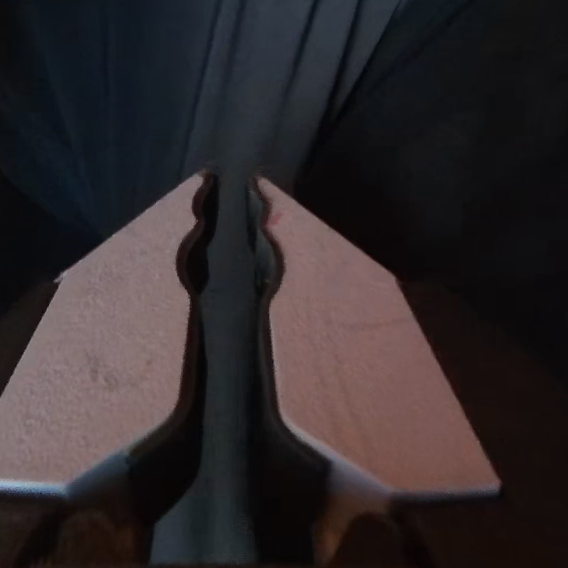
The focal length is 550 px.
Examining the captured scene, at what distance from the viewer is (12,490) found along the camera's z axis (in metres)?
0.064

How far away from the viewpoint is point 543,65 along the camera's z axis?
163mm

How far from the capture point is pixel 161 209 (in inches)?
4.38

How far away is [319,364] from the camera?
0.270 ft

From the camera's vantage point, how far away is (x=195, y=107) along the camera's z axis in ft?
0.657

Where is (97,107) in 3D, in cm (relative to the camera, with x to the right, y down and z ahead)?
(-7.3, -6.9, 19.9)

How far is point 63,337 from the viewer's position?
82 mm

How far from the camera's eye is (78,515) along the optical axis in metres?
0.062

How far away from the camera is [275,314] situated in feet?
0.301

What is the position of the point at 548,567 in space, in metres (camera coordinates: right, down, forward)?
(0.027, 0.029, 0.063)

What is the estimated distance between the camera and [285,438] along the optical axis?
0.239 feet
